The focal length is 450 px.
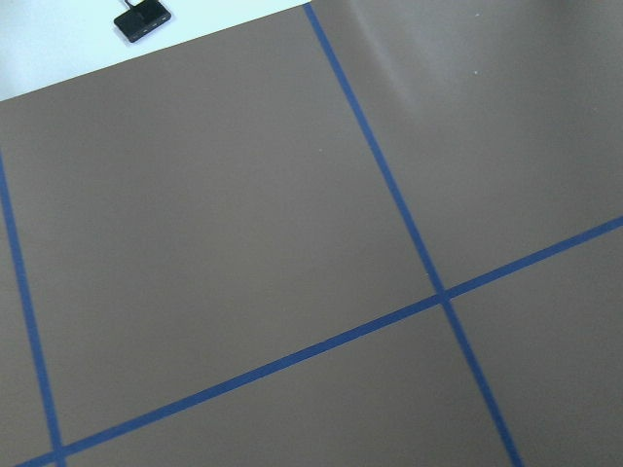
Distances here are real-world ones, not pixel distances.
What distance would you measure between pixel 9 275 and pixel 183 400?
22.7cm

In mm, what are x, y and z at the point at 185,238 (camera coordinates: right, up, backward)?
(-136, -4, -487)

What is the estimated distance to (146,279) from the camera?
474 mm

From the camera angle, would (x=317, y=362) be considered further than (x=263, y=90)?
No

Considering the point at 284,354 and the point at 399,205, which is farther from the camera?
the point at 399,205

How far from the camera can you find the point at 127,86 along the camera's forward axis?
53.3 centimetres

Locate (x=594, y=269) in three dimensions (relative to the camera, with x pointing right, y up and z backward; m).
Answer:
(0.308, -0.038, -0.490)

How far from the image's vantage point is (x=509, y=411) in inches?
17.72

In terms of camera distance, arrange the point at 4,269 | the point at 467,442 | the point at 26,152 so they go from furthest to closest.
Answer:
the point at 26,152 > the point at 4,269 > the point at 467,442

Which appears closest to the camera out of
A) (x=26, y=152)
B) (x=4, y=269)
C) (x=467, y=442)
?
(x=467, y=442)

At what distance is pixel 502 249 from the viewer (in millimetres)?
494

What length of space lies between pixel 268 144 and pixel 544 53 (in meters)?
0.363

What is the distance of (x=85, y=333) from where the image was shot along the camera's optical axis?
45.9 cm

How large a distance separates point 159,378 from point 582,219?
48.6 centimetres

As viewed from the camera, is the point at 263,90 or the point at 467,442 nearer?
the point at 467,442

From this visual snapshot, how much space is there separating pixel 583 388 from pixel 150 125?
545 mm

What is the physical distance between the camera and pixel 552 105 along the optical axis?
542mm

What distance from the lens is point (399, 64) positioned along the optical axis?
551 mm

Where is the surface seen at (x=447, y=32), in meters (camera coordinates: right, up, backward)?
(0.170, 0.254, -0.565)

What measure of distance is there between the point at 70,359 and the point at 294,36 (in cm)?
44.4

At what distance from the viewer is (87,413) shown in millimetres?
439

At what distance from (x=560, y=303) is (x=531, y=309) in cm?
3.2

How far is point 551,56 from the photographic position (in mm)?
559
